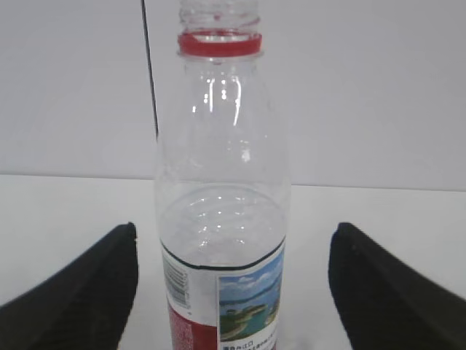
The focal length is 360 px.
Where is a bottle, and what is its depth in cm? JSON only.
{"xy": [234, 134], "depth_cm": 41.8}
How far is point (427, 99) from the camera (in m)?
0.386
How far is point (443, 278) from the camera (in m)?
0.311
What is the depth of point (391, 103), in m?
0.390
